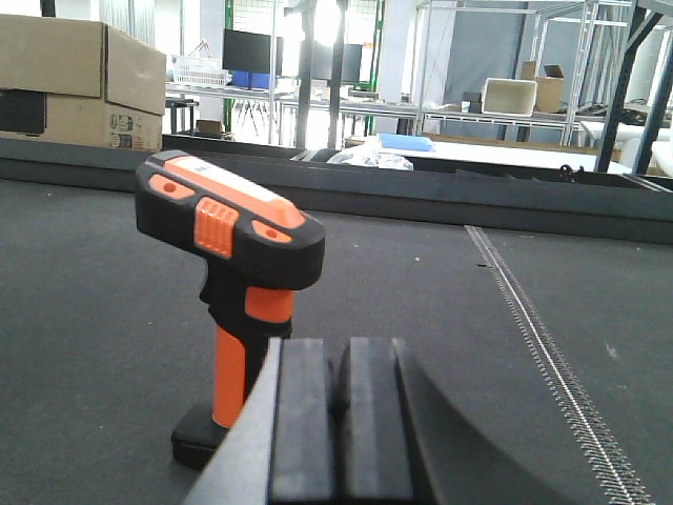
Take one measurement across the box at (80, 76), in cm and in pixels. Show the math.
Real span ≈ 21.6 cm
Edges: (75, 143), (85, 22)
Span in pixels = √((85 - 75)² + (143 - 22)²) = 121 px
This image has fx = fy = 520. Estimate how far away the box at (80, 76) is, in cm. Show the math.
Distance from the camera = focal length × real span / span in pixels = 520 × 21.6 / 121 = 92.8 cm
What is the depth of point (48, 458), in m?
0.329
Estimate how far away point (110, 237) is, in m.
0.731
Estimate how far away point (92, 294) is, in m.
0.554
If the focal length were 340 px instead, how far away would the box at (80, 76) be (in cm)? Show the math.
Distance from the camera = focal length × real span / span in pixels = 340 × 21.6 / 121 = 60.7 cm
